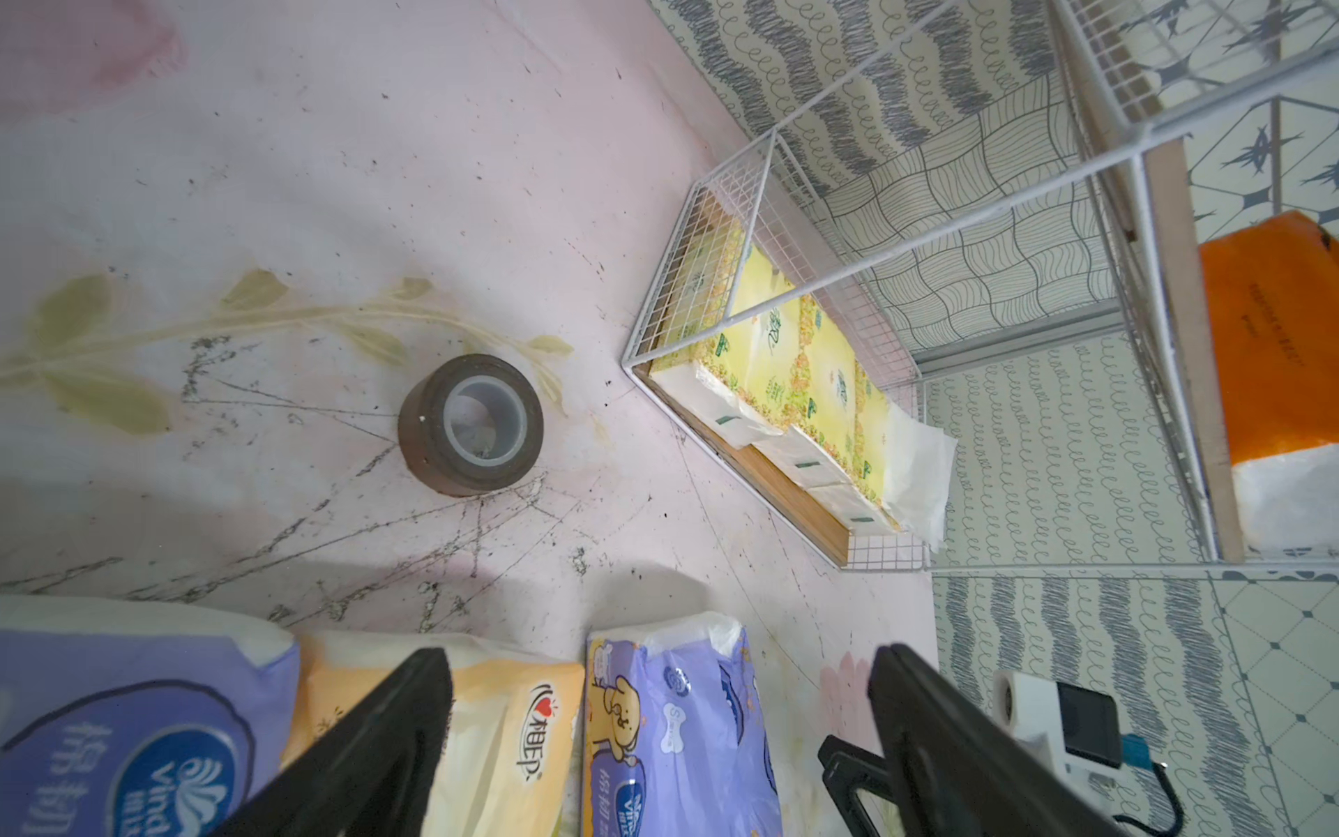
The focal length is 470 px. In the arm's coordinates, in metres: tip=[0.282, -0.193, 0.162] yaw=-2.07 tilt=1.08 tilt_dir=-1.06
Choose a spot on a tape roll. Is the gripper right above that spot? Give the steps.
Tape roll: pixel (471, 423)
Where the gripper would land: (406, 639)
Offset right in the picture ≈ 0.002 m
Offset up in the picture ≈ 0.081 m
Picture right, in the arm's axes = (cos(yaw), sin(yaw)) = (cos(-2.07), sin(-2.07)) = (-0.479, -0.878)
Picture up, in the arm's axes = (-sin(yaw), cos(yaw)) = (0.878, -0.479)
Move = offset right · picture right + offset up · picture up = 0.002 · (-0.479, -0.878) + 0.081 · (0.878, -0.479) = (0.070, -0.041) m
New position = tip + move = (0.282, -0.193) + (0.070, -0.041) = (0.352, -0.234) m
Distance to move = √(0.070² + (-0.041)²) = 0.081 m
Lined up (within 0.02 m)? 0.081 ≥ 0.02, so no
